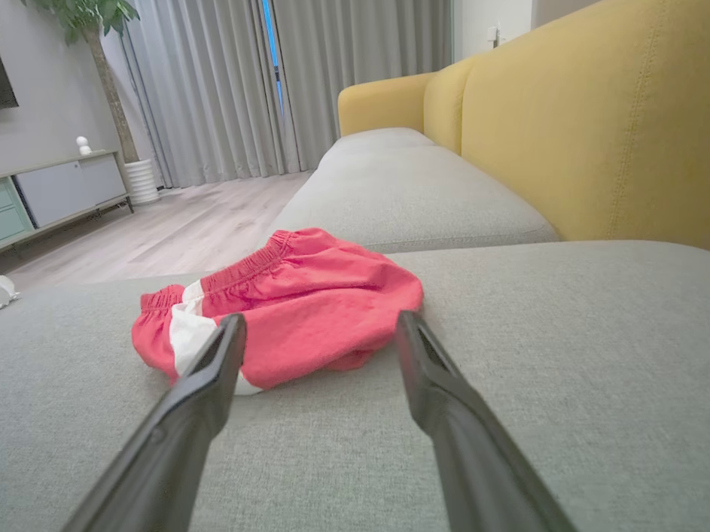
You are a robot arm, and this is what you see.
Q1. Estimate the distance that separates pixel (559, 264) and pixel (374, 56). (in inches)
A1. The distance is about 138 inches.

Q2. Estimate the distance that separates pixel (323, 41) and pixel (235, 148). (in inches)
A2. The distance is about 50 inches.

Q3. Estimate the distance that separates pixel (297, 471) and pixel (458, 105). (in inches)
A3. The distance is about 66 inches.

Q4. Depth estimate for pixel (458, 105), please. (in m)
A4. Depth: 1.61 metres.

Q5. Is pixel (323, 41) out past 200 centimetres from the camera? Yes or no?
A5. yes

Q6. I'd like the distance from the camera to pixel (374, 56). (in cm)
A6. Depth: 341 centimetres.

